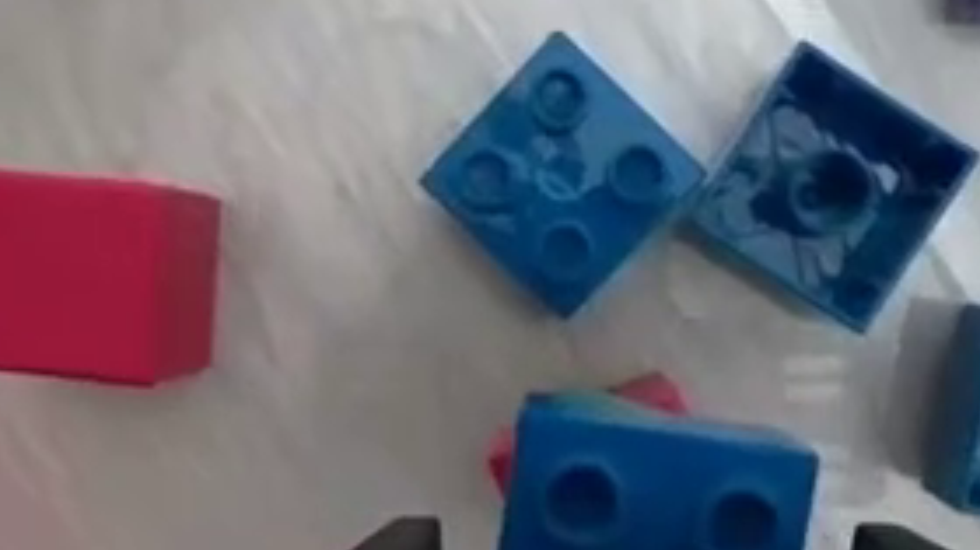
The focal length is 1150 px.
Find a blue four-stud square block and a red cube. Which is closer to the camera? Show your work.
Blue four-stud square block: pixel (659, 502), depth ≈ 11.2 cm
Red cube: pixel (92, 253), depth ≈ 17.3 cm
Depths: 11.2 < 17.3
Closer to the camera: blue four-stud square block
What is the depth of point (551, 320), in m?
0.201
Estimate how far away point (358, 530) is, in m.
0.206
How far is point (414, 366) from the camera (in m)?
0.203
